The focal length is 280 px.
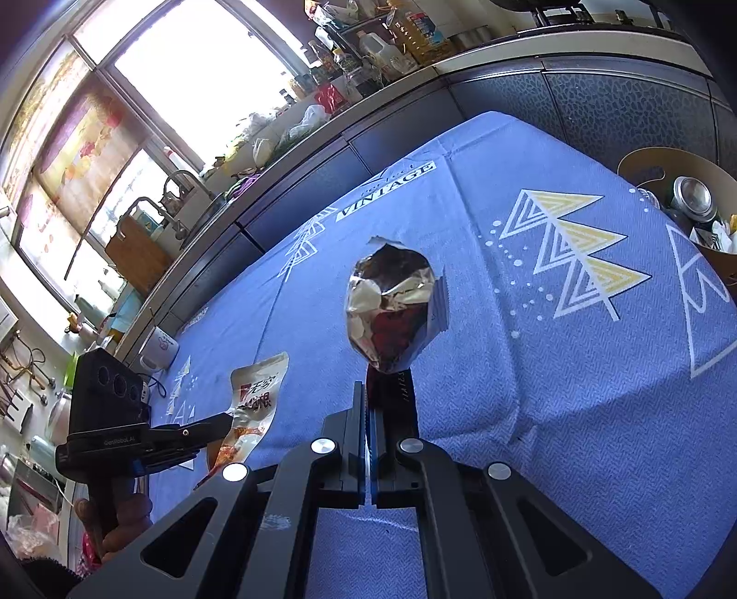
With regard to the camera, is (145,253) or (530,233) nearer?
(530,233)

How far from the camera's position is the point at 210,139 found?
1019 millimetres

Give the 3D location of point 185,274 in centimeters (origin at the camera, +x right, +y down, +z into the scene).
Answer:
(-54.7, -13.4, 73.4)

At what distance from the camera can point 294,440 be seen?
0.676ft

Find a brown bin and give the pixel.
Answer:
[645,161]

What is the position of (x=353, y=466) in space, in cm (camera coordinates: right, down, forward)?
(-0.3, 4.4, 7.6)

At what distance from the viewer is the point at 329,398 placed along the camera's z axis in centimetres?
21.1

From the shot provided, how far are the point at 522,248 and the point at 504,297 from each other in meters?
0.05

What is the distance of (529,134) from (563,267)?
21.9cm

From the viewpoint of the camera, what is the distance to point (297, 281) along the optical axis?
364 mm

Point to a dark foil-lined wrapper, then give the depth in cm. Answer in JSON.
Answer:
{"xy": [392, 308], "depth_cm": 8.2}

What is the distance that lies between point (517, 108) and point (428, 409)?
723 mm

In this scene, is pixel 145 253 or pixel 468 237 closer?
pixel 468 237

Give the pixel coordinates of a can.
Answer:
(693,197)

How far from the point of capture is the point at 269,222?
0.74 meters

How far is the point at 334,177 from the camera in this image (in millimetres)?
716

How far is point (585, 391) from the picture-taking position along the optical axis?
0.344 ft

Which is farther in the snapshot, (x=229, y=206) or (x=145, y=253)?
(x=145, y=253)

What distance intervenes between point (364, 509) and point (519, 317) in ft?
0.49

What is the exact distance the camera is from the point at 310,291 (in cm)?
32.5
